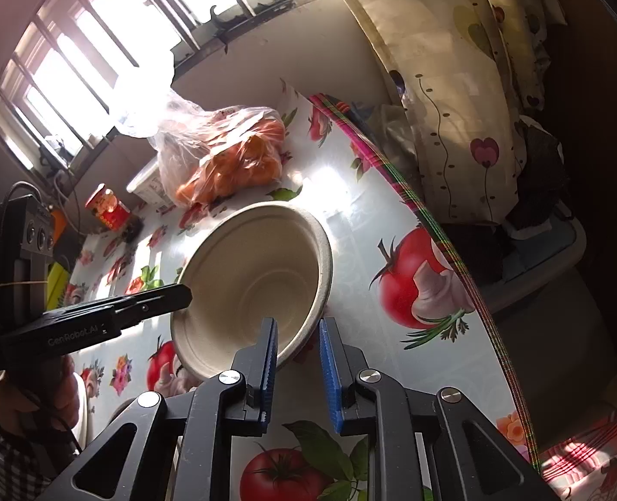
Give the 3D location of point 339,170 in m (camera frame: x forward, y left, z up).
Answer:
(0.262, -0.032, 0.081)

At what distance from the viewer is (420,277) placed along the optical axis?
15.8 centimetres

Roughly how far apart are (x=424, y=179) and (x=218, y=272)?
0.318 m

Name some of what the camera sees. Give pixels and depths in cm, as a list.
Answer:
- red can (108, 207): 42.5 cm

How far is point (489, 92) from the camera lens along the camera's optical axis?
0.221 meters

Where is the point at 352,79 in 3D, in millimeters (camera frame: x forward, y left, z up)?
(502, -104, 384)

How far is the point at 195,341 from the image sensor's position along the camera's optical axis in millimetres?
169

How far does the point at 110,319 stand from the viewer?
11.6 centimetres

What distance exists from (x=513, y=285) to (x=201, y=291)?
0.530 meters

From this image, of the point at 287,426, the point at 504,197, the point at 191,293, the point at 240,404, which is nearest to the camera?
the point at 240,404

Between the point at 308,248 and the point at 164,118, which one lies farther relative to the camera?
the point at 164,118

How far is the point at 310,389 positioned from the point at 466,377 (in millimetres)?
95

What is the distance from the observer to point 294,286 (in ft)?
0.660

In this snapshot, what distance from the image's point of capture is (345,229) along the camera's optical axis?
22.0 centimetres

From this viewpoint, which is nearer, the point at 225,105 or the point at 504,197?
the point at 504,197

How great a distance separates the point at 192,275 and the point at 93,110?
26.95 inches

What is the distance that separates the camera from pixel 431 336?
0.137m

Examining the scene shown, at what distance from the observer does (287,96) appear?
44.6 cm
